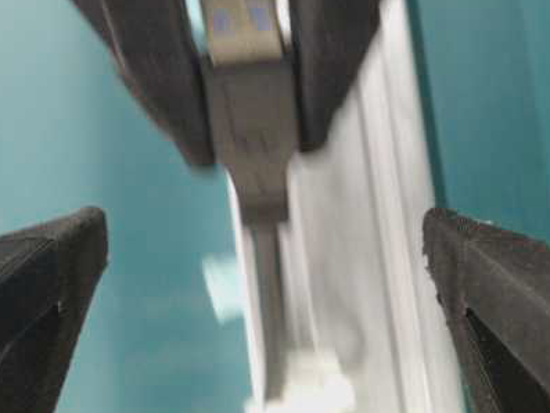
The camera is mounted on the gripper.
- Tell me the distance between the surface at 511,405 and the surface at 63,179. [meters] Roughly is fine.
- 0.20m.
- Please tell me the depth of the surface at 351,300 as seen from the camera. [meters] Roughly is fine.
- 0.27m.
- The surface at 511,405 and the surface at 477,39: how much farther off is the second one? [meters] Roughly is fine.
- 0.17m.
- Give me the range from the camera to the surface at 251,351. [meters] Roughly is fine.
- 0.29m.
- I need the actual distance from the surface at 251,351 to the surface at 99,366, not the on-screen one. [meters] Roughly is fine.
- 0.05m.
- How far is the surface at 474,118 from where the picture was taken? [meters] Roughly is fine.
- 0.29m.
